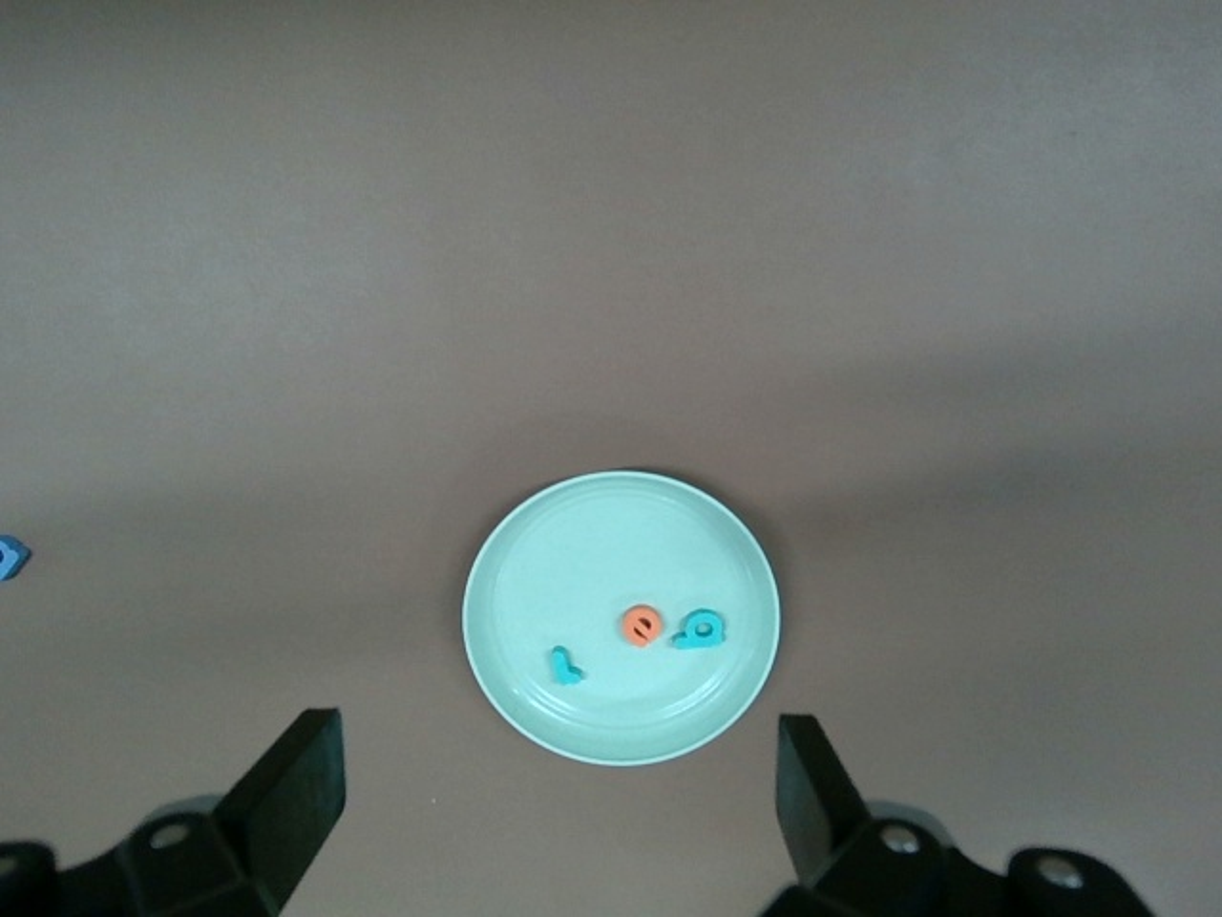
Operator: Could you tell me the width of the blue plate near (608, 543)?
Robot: 19.7 cm
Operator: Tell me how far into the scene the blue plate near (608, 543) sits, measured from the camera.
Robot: 46.9 cm
